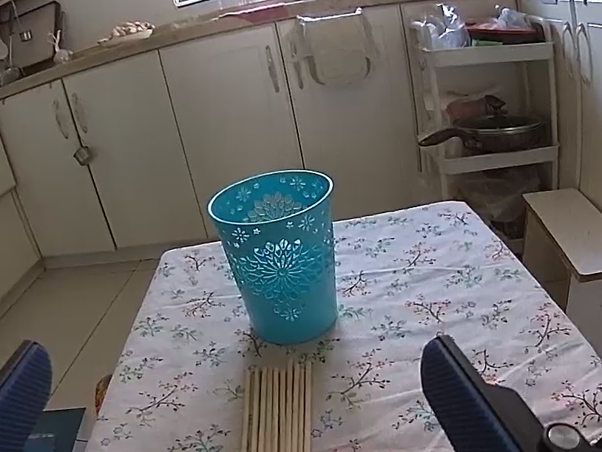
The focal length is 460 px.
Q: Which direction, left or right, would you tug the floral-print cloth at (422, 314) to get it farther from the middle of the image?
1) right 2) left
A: 1
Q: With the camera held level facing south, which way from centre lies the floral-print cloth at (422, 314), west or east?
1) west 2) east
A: 1
